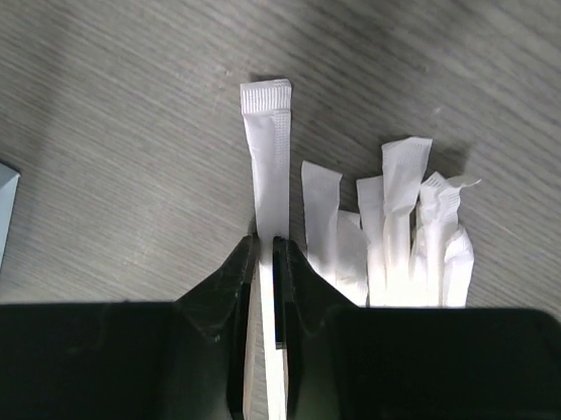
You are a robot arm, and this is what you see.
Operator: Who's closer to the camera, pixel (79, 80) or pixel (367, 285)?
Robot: pixel (79, 80)
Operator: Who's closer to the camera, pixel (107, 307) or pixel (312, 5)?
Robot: pixel (107, 307)
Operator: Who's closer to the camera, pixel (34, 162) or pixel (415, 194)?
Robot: pixel (415, 194)
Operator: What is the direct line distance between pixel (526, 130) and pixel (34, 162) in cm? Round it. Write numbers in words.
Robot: seventeen centimetres
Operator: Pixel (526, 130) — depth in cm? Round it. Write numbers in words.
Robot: eleven centimetres
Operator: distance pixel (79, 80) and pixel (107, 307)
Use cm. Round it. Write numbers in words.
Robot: eleven centimetres
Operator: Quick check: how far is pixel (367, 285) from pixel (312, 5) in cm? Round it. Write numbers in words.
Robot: ten centimetres
